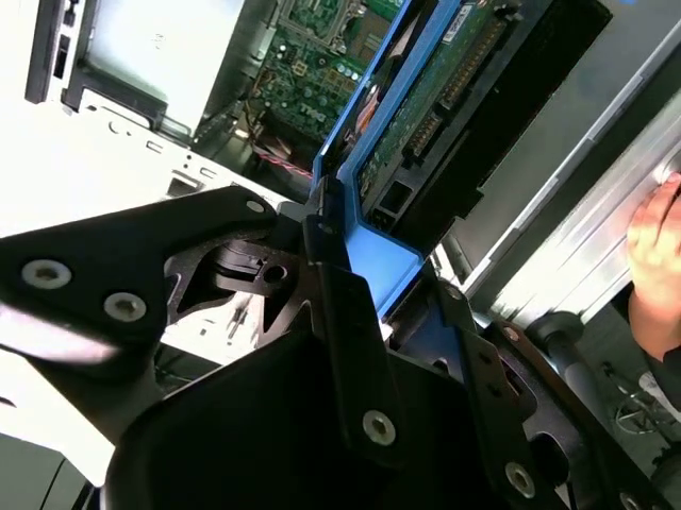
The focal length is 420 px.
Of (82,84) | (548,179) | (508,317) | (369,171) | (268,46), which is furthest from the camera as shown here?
(508,317)

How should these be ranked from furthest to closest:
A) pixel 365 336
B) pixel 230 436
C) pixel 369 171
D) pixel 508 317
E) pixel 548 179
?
pixel 508 317 → pixel 548 179 → pixel 369 171 → pixel 365 336 → pixel 230 436

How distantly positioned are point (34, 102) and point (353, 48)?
0.845 ft

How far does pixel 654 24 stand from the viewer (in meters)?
0.302

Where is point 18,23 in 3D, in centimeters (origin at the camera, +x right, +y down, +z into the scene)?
(-18.7, -13.4, 24.4)

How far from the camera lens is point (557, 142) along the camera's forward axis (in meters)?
0.337

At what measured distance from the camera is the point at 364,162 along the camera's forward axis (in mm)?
155

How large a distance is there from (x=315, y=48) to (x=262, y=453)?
1.283 feet

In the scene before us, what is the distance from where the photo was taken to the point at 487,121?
0.373ft

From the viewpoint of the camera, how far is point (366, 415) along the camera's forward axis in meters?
0.066

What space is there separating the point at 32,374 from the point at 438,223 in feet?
0.348

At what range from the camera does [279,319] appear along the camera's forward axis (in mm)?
108

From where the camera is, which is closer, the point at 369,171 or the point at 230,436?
the point at 230,436

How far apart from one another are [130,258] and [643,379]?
4.038 feet

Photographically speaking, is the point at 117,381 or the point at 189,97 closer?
the point at 117,381

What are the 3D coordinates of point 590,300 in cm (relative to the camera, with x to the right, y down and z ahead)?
(33.1, 6.3, 55.1)

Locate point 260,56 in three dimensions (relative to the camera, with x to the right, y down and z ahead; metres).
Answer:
(-0.075, -0.186, 0.397)

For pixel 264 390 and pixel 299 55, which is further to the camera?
pixel 299 55

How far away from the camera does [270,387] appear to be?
7.2 centimetres

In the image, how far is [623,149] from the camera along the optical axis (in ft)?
0.900

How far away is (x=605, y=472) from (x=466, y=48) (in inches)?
4.13

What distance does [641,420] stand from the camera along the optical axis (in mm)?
1747

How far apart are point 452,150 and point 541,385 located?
0.067 m
